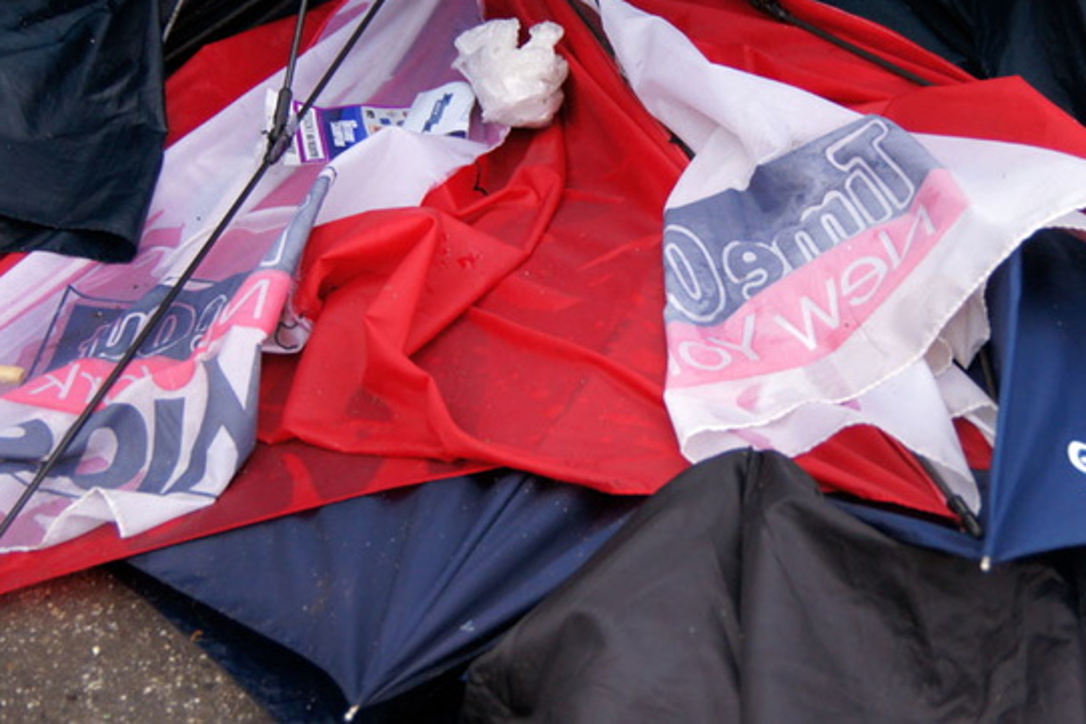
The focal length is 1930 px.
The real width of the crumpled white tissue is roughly 0.09 m.
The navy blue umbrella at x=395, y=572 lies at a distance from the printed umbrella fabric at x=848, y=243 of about 0.37 m.
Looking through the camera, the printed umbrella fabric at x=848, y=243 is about 1.33 m away.
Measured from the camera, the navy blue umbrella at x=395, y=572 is 1.24 m away.
